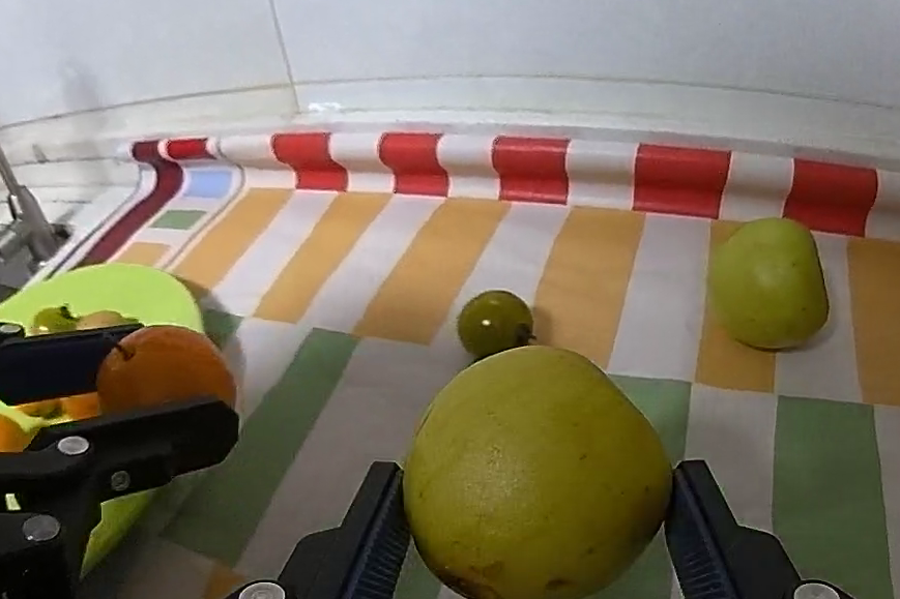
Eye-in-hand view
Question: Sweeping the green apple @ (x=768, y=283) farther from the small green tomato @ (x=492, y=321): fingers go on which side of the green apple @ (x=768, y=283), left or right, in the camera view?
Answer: Left

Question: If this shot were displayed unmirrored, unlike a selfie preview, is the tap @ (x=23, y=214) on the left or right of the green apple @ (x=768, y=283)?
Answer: Left

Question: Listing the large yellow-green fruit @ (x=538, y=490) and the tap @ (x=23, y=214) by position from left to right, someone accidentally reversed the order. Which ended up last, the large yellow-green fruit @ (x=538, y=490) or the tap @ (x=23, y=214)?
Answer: The tap

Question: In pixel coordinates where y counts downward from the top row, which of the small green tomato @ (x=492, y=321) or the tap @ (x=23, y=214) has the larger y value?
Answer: The small green tomato

